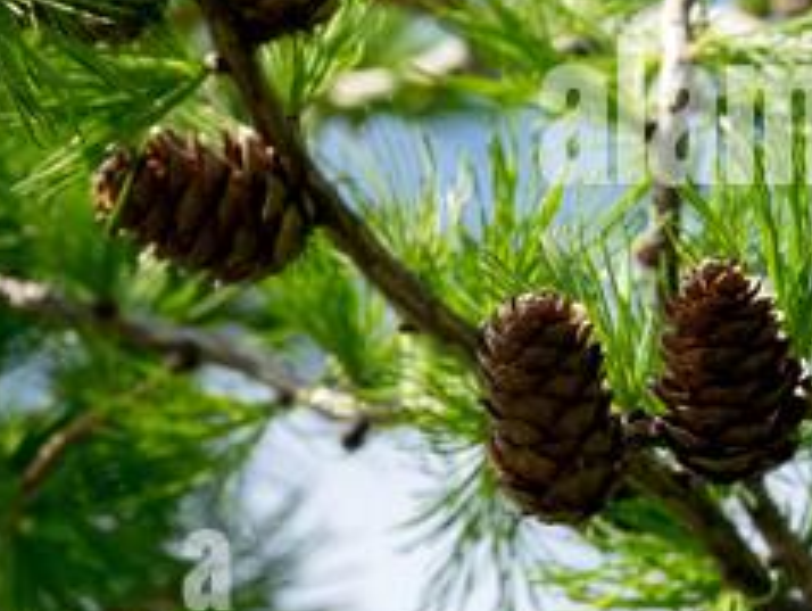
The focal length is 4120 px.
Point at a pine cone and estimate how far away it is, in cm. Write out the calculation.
Position in the image: (551, 411)
Endpoints: (530, 298), (571, 523)
Apparent size = √((571 − 530)² + (523 − 298)²) = 229 px
Physical size ≈ 3.1 cm
Depth = focal length × physical size ÷ apparent size = 4120 × 3.1 ÷ 229 = 55.8 cm
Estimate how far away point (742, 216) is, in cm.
59.5
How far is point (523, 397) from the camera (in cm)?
55.6
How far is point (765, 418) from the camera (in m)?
0.552
